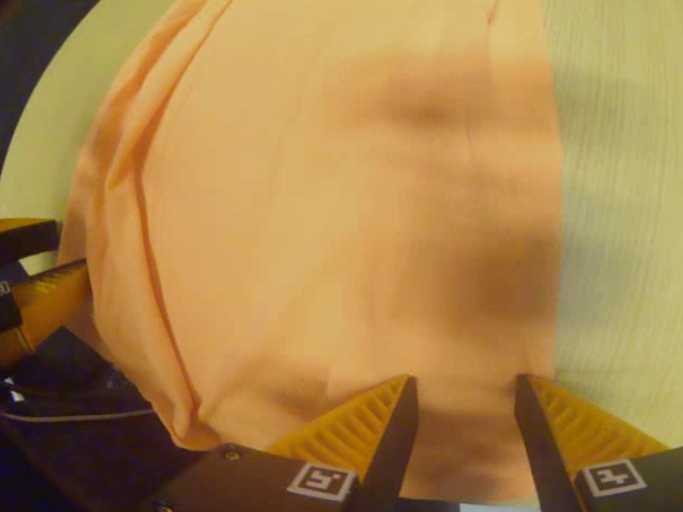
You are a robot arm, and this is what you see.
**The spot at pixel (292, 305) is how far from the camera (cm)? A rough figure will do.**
The camera is separated from the spot at pixel (292, 305) by 15 cm.

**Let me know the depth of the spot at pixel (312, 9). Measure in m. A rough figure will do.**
The spot at pixel (312, 9) appears at a camera distance of 0.16 m.

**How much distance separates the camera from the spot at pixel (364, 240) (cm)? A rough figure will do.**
The camera sees the spot at pixel (364, 240) at a depth of 14 cm.

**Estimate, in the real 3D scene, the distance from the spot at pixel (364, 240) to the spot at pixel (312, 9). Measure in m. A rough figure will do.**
Going straight from the spot at pixel (364, 240) to the spot at pixel (312, 9) covers 0.15 m.

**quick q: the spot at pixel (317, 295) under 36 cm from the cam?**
yes

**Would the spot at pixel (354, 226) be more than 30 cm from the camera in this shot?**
no

